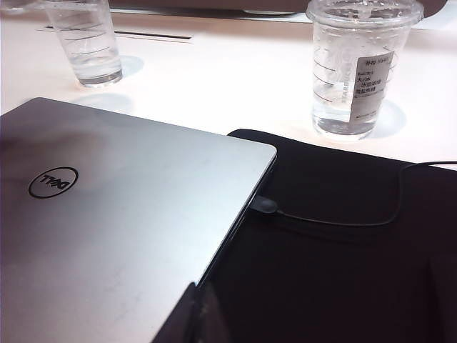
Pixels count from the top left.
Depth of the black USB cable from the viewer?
Roughly 9.8 inches from the viewpoint.
